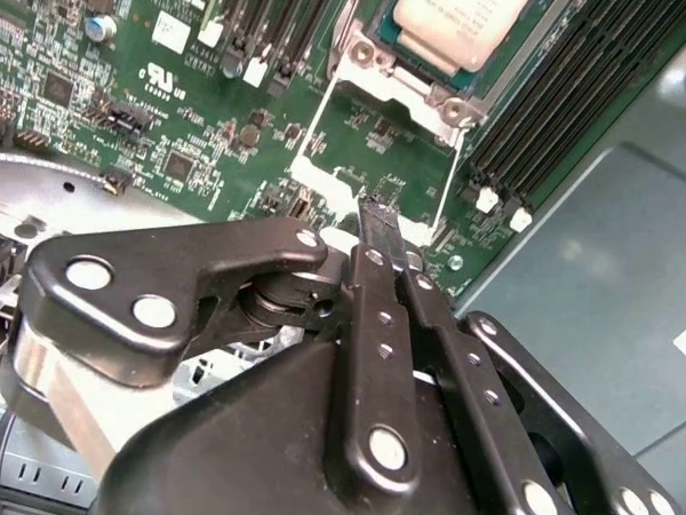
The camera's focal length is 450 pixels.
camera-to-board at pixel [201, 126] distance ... 8 inches
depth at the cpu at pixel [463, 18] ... 7 inches
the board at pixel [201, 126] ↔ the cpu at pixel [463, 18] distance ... 5 inches
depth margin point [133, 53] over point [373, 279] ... 3 inches
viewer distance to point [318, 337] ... 4 inches
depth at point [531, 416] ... 4 inches
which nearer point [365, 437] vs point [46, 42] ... point [365, 437]
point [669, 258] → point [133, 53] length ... 9 inches
